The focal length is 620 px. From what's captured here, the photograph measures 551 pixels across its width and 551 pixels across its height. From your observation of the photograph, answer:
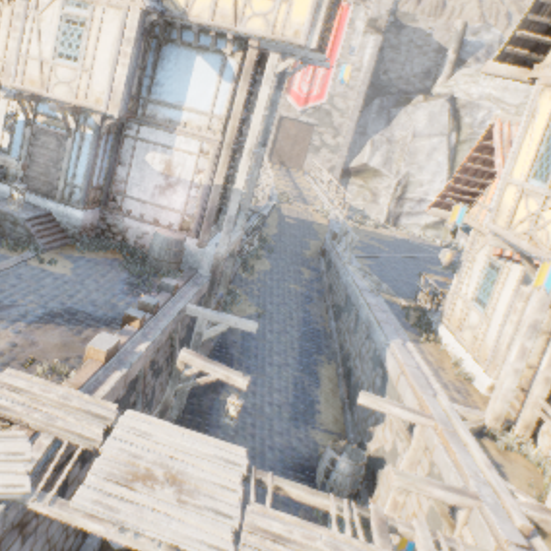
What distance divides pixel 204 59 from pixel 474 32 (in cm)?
4487

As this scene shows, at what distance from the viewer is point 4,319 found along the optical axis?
11.9 meters

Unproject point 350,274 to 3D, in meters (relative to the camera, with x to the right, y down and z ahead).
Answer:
(2.45, -0.15, 23.36)

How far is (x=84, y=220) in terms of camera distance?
17.5m

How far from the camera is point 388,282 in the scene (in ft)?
79.8

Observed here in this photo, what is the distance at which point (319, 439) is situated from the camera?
18.3 m

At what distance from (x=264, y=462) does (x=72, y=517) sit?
30.7 feet

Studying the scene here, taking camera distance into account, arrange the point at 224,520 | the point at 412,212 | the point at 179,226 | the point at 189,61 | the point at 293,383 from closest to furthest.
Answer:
the point at 224,520, the point at 189,61, the point at 179,226, the point at 293,383, the point at 412,212

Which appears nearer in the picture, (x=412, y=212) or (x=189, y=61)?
(x=189, y=61)

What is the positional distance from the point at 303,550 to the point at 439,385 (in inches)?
322

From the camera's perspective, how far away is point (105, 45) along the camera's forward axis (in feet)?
53.2

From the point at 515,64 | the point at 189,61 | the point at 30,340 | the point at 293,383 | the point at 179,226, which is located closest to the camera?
the point at 30,340

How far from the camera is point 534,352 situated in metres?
16.1

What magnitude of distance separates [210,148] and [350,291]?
24.8 feet

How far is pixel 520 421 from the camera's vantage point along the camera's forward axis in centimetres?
1418

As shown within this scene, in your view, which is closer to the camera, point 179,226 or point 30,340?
point 30,340

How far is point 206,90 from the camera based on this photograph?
17321 mm

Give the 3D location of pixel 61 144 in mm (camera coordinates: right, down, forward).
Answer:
(-6358, -3894, 17302)

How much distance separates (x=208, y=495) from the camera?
8.73 meters

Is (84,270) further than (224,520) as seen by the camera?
Yes

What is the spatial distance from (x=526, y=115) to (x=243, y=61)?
297 inches

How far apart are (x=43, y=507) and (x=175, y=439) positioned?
2465 mm

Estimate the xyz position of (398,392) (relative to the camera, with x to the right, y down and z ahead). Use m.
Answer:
(2.67, 2.63, 15.76)
